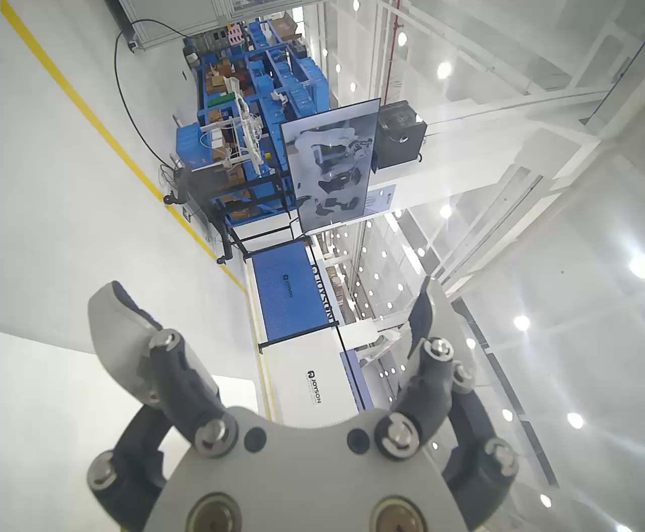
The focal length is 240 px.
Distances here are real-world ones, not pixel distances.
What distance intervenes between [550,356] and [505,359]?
1046 mm

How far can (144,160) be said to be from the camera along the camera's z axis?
1.746 m

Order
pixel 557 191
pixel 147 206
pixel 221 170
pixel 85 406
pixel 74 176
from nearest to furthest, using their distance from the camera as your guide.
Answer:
pixel 85 406, pixel 74 176, pixel 147 206, pixel 221 170, pixel 557 191

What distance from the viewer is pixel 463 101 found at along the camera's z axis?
11.380 ft

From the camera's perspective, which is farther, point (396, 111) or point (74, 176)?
point (396, 111)

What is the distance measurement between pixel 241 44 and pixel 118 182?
12.320 ft

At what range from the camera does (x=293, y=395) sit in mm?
2938

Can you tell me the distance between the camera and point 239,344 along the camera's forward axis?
252.9 cm

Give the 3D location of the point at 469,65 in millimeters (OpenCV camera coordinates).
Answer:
(2657, -3378, 3701)

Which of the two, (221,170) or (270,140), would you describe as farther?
(270,140)

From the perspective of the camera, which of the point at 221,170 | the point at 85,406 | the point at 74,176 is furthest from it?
the point at 221,170

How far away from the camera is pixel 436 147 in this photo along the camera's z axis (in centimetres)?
324.3

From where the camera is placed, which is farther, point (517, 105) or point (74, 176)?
point (517, 105)

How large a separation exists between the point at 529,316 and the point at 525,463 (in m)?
3.268

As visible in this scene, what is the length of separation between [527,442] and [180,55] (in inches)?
384.57

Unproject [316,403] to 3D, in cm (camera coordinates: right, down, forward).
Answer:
(10.0, 159.1, 286.5)

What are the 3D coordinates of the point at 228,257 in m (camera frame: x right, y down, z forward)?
(-0.894, -0.149, 2.702)

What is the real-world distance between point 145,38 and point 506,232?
19.606 ft

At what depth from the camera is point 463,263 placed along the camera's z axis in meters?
5.801

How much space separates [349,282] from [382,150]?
18.507 feet

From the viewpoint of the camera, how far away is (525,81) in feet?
10.244

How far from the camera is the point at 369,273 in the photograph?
27.117 feet

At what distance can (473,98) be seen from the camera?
150.53 inches
